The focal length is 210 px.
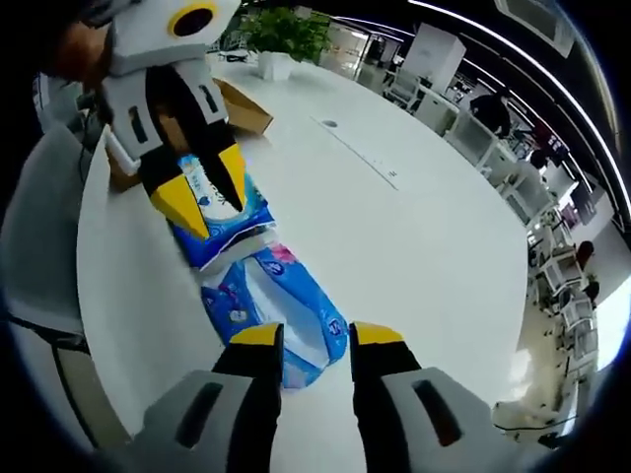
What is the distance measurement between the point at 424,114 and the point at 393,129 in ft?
8.56

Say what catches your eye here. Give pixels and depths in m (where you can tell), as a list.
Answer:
- soft pack [278,307]: 0.158 m
- white table [414,227]: 0.335 m
- box [240,106]

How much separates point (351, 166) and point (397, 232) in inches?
6.36

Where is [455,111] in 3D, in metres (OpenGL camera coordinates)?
(2.001, 1.743, -2.097)

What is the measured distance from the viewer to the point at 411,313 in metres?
0.24

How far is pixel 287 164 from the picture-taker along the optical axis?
1.143 feet

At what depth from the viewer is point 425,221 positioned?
353mm

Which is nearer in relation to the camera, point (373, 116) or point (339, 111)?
point (339, 111)

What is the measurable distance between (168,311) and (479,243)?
57.2cm

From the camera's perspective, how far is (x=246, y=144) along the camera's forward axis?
1.185 ft

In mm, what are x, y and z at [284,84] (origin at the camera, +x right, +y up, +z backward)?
(-122, 575, -646)

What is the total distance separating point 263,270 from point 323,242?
113 millimetres

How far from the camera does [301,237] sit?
269 millimetres

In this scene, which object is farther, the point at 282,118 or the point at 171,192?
the point at 282,118

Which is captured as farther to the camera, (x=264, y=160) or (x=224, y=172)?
(x=264, y=160)

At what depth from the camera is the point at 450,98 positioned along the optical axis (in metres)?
3.58

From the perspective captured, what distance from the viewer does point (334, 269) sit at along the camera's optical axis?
25.4 cm

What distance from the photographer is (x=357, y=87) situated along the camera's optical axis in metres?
0.86
